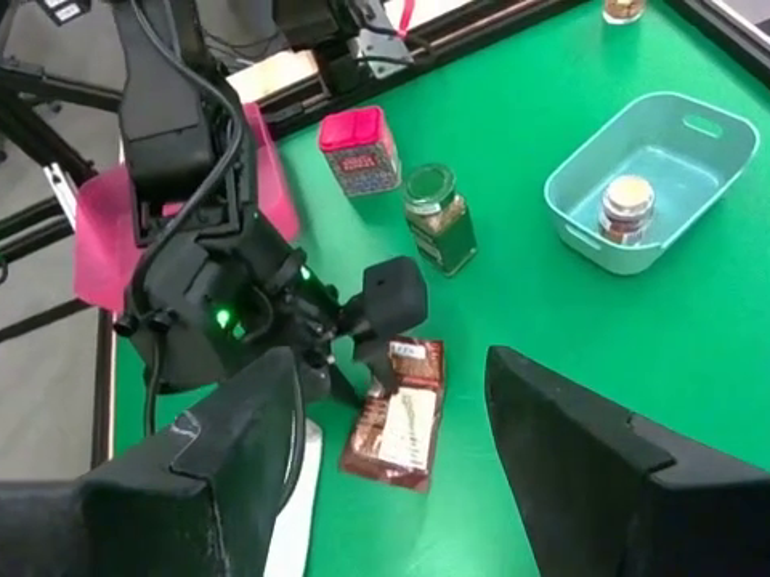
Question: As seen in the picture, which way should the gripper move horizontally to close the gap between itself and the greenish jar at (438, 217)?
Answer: Right.

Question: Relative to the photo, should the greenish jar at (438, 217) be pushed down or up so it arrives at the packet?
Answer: Down.

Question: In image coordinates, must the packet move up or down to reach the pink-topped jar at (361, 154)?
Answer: Up.

